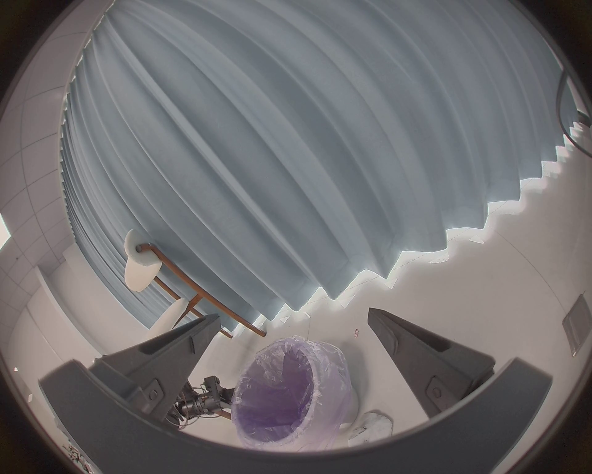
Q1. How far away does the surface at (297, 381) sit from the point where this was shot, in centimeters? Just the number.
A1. 31.0

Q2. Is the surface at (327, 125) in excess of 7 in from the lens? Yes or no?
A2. yes

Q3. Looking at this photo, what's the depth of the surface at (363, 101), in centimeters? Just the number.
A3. 29.6

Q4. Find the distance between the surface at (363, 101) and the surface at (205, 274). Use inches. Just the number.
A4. 37.7

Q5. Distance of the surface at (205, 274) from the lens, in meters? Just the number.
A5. 0.772

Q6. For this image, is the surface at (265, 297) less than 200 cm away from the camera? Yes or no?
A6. yes

